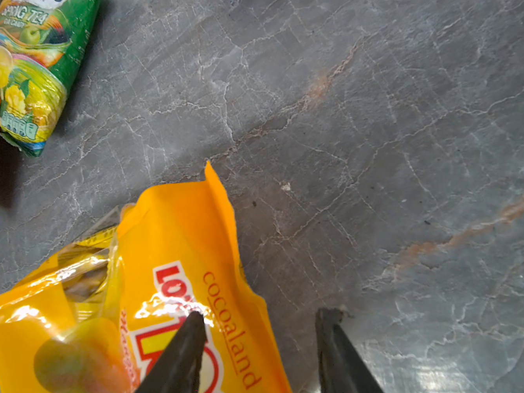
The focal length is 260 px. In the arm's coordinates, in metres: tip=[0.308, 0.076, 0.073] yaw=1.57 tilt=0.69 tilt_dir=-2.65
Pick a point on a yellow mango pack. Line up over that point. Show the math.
Yellow mango pack: pixel (81, 330)
Going straight down, the gripper lands at: (295, 284)
Error right in the image ≈ -0.100 m
Error up in the image ≈ -0.019 m
Image right, in the arm's axes = (cos(yaw), sin(yaw)) = (cos(1.57), sin(1.57)) = (0.001, 1.000)
Image up, in the arm's axes = (-sin(yaw), cos(yaw)) = (-1.000, 0.001)
Move = error right × image right + error up × image up = -0.100 × (0.001, 1.000) + (-0.019) × (-1.000, 0.001) = (0.019, -0.100) m
Goal = tip + move = (0.308, 0.076) + (0.019, -0.100) = (0.327, -0.024) m
Distance to move = √(0.019² + (-0.100)²) = 0.102 m
Lined up already (within 0.02 m)? 0.102 ≥ 0.02, so no
